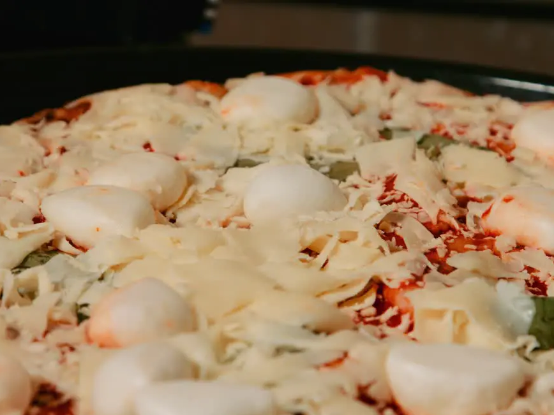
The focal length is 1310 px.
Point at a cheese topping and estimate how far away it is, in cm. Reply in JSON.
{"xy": [452, 380], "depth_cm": 28.3}
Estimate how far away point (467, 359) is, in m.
0.290
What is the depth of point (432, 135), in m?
0.431
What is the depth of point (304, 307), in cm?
30.9
